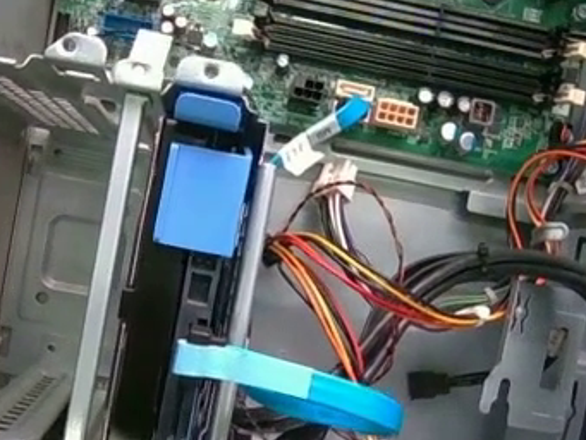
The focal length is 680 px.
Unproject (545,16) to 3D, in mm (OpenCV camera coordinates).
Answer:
(117, -95, 337)

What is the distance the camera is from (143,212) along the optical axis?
17.5 cm

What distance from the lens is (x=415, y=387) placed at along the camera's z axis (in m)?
0.34

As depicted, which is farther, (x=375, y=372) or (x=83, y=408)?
(x=375, y=372)

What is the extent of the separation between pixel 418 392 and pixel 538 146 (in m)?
0.13

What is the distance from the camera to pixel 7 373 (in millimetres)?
312

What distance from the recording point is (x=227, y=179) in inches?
6.87

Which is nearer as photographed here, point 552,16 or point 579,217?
point 579,217

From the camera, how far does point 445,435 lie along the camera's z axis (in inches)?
13.61

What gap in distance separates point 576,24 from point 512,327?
150 mm

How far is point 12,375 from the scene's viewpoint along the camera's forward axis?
12.31 inches

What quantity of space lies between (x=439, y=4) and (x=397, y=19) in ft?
0.07

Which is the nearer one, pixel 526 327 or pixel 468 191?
pixel 526 327

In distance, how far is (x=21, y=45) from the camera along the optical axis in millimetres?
267

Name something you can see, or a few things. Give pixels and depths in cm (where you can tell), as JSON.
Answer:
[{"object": "disk", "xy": [183, 334], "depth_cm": 17.7}, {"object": "blue ribbon cable", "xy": [296, 391]}]

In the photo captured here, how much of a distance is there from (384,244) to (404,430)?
9.4 centimetres

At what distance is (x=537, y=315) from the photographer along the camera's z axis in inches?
11.46

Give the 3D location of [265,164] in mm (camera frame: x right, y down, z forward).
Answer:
(-8, -15, 186)
